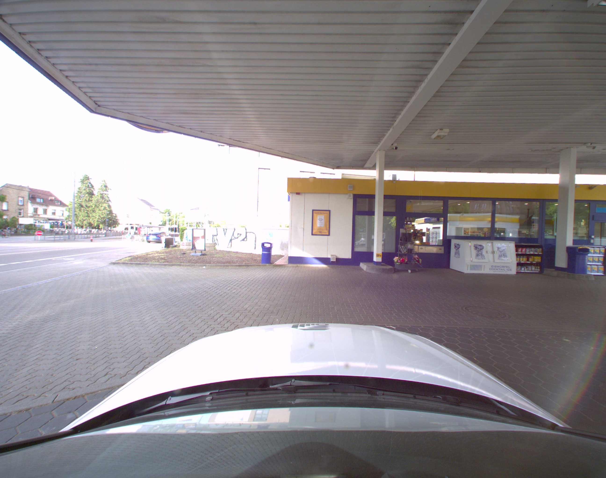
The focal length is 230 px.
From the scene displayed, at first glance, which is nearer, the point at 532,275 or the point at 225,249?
the point at 532,275

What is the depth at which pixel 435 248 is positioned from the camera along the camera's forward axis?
9.23 m

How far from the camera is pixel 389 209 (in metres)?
9.36

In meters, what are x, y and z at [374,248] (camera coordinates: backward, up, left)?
(-8.61, -0.40, -2.55)

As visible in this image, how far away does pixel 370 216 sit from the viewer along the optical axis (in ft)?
30.8

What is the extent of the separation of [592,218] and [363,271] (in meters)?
9.57

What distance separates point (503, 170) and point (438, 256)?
5569mm

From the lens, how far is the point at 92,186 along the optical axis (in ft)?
214

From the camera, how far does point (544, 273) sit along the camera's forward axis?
8453 mm

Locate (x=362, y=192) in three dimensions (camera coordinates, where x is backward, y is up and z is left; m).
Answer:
(-9.21, 1.80, -2.22)

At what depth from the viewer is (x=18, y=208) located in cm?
5962

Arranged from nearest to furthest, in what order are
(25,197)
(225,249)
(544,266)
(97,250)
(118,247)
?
(544,266) → (225,249) → (97,250) → (118,247) → (25,197)

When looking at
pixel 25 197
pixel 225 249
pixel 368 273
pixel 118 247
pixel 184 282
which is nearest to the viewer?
pixel 184 282

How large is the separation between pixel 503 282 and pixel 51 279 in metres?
15.0

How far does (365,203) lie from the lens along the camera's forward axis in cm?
941

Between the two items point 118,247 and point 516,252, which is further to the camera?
point 118,247

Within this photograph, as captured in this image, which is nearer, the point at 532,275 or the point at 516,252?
the point at 532,275

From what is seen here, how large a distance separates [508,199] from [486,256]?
2.85m

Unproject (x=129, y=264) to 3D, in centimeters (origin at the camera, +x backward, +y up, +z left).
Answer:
(-1073, -124, 842)

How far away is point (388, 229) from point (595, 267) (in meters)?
7.71

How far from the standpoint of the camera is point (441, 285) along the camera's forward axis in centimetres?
648

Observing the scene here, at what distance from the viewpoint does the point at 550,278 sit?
7.57 meters

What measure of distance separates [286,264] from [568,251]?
33.3ft
